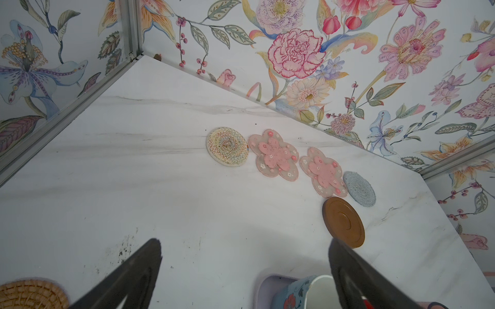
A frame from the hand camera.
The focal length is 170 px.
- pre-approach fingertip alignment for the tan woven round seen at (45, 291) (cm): left 22.0, down 13.0
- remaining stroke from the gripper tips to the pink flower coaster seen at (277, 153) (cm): 34.7
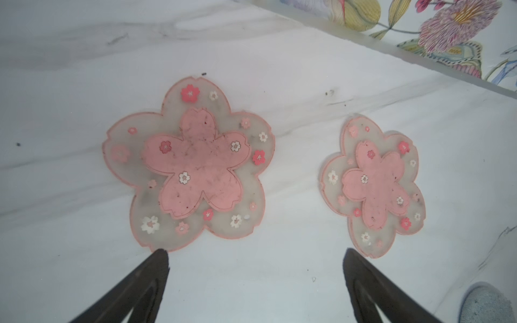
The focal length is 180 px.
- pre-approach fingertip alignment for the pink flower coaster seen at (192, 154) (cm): left 5.8, up 1.2
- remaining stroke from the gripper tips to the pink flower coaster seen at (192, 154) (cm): 9.6
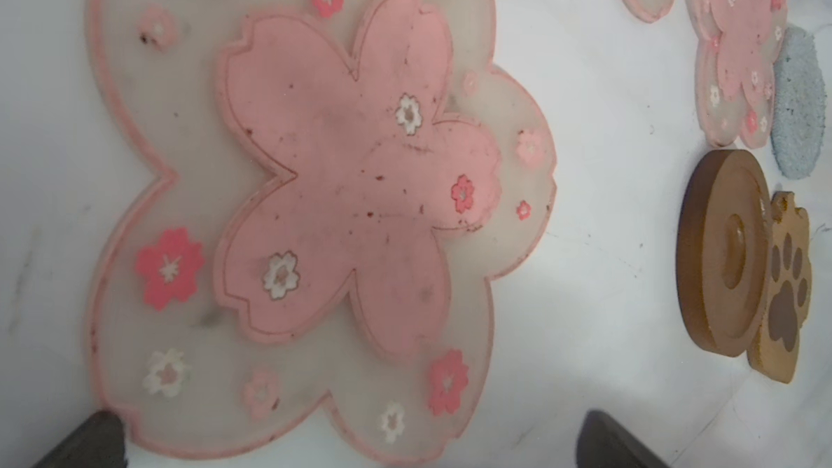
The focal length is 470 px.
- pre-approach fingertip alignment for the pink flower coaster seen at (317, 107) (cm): left 0.7, up 4.7
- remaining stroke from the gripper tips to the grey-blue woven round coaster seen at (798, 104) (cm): 26.2
